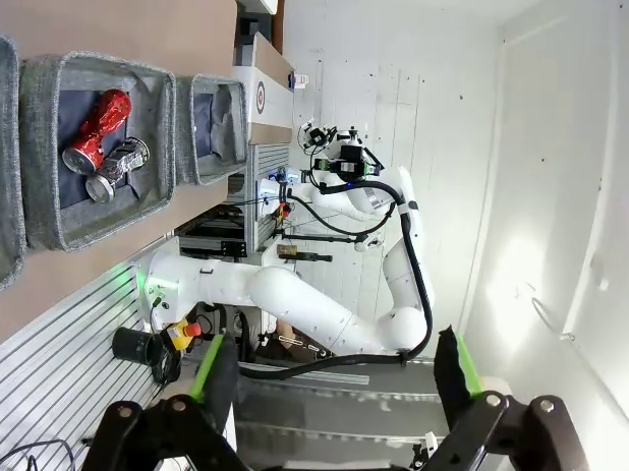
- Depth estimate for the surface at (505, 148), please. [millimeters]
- Estimated at 3163 mm.
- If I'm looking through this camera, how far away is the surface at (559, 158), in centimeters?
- About 220.3 cm from the camera.
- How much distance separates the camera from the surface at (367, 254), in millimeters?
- It's roughly 3859 mm from the lens.
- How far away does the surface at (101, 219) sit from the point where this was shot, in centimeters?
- 48.4 cm.
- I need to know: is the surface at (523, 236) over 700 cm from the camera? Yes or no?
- No
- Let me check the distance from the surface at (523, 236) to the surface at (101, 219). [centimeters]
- 304.1 cm
